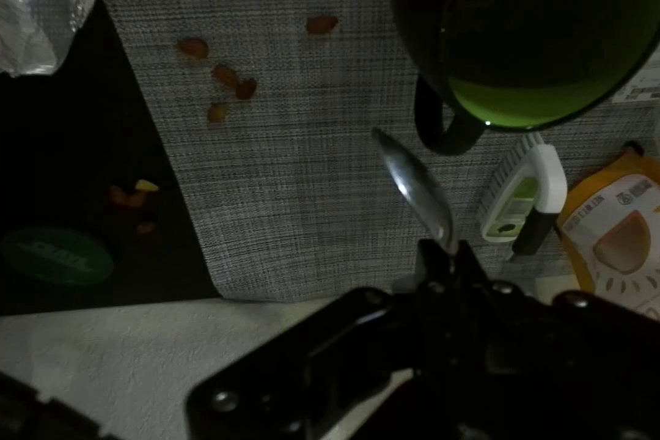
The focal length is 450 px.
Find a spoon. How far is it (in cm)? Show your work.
Location: (418, 191)
Opposite edges: (404, 197), (433, 177)
Size in the image = sqrt((433 - 404)^2 + (197 - 177)^2) = 35 px
Real size: about 1.3 cm
Distance from the camera = focal length * real size / size in the image = 450 * 1.3 / 35 = 16.7 cm
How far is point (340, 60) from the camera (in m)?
0.286
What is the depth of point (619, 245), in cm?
35.4
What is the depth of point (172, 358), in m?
0.461
